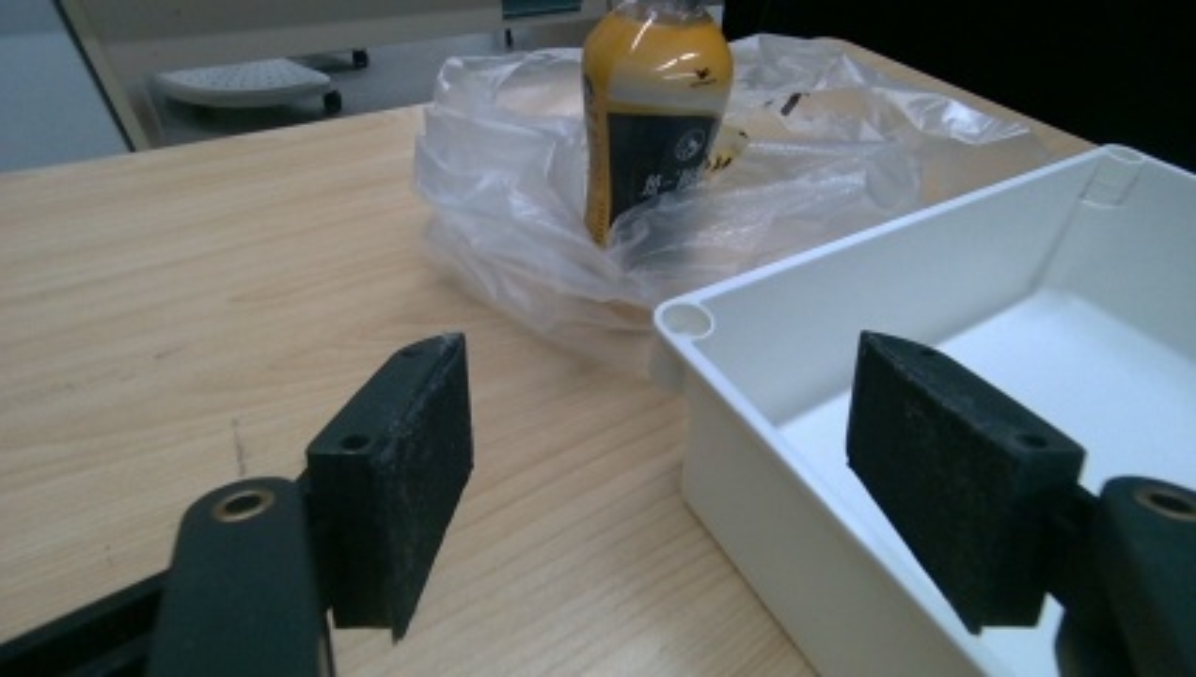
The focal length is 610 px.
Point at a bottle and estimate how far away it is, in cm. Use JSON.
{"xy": [655, 105], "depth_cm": 22.2}
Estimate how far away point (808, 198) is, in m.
0.222
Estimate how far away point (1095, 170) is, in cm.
30.6
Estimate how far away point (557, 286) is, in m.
0.216
